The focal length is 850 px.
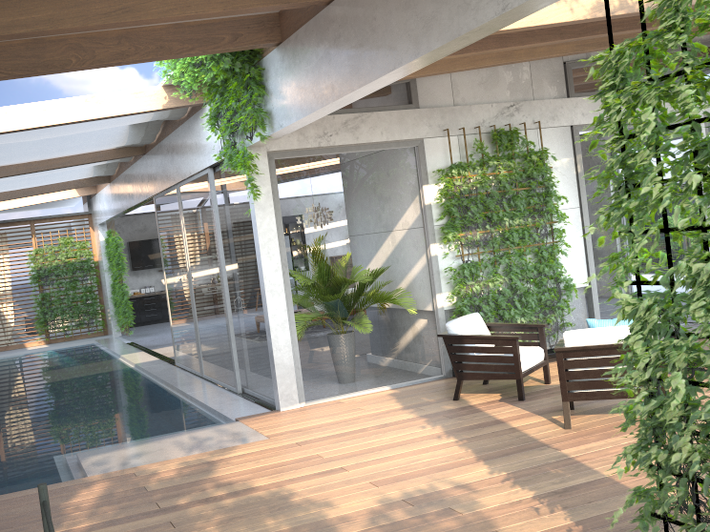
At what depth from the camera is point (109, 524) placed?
18.0 ft

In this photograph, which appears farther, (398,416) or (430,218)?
(430,218)

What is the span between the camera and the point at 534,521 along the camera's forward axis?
187 inches

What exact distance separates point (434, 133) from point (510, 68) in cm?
129

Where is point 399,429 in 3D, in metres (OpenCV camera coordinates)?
(0.38, 1.40, 7.24)

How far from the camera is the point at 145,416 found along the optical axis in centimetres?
968

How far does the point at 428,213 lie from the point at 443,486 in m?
4.32

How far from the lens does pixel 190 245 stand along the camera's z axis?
37.4ft

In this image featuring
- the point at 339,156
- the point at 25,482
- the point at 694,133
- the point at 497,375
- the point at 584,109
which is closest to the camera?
the point at 694,133

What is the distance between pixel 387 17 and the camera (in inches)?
214

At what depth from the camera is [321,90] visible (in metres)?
6.57

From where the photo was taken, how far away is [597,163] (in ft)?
33.9

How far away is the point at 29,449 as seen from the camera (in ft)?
28.1

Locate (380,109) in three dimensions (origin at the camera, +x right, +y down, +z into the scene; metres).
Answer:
(0.27, -1.69, 9.13)

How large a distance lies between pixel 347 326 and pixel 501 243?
200 centimetres

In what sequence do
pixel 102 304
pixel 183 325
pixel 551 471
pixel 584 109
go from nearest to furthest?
pixel 551 471 < pixel 584 109 < pixel 183 325 < pixel 102 304

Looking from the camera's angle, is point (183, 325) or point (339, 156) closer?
point (339, 156)

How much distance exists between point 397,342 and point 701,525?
565 centimetres

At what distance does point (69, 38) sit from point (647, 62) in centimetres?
464

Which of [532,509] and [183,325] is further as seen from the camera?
[183,325]

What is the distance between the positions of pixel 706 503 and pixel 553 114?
720 cm

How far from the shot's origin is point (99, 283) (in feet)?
68.3

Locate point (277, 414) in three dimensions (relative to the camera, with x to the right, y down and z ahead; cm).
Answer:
(-78, 149, 848)
